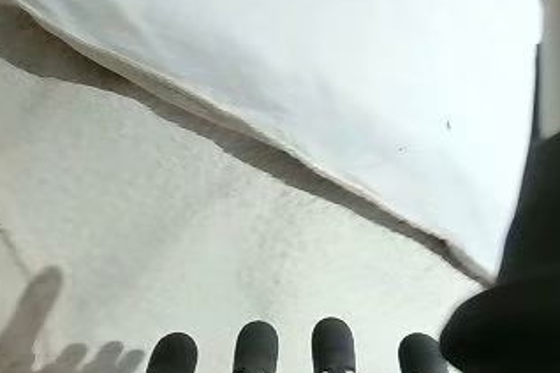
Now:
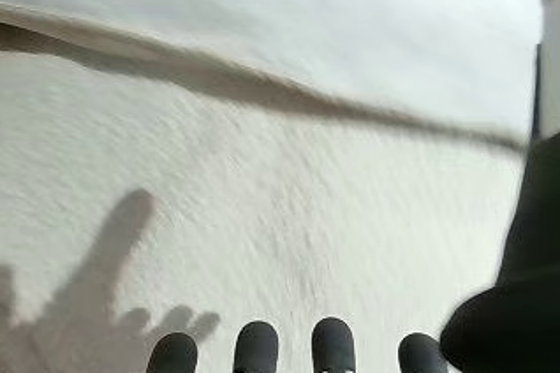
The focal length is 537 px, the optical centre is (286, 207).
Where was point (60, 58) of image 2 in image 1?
[139, 104]
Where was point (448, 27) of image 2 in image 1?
[413, 150]
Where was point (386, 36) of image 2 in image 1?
[369, 145]
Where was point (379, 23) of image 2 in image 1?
[366, 135]
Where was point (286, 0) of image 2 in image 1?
[305, 103]
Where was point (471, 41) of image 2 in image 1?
[427, 164]
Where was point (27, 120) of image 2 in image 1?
[99, 138]
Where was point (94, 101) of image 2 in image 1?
[151, 137]
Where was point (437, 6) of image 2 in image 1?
[408, 134]
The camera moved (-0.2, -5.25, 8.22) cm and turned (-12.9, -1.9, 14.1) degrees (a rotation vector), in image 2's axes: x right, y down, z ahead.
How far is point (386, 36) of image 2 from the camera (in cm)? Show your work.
In image 1: (369, 145)
Lens distortion: small
With the camera's turn undone = (369, 145) rotated by (12.9, 1.9, -14.1) degrees = (358, -5)
Parallax in y = -5 - 36 = -41 px
Pixels from centre = -5 - 207 = -212 px
Depth = (focal length × move down - pixels from centre × move ahead) / parallax = (537 × (-5.25) - (-212) × 8.22) / (-41) = (-2819.25 - (-1742.64)) / (-41) = -1076.61 / (-41) = 26.3 cm
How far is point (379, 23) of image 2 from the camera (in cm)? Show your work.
In image 1: (366, 135)
Lens distortion: small
With the camera's turn undone = (366, 135) rotated by (12.9, 1.9, -14.1) degrees = (353, -15)
Parallax in y = -15 - 23 = -38 px
Pixels from centre = -15 - 207 = -222 px
Depth = (focal length × move down - pixels from centre × move ahead) / parallax = (537 × (-5.25) - (-222) × 8.22) / (-38) = (-2819.25 - (-1824.84)) / (-38) = -994.41 / (-38) = 26.2 cm
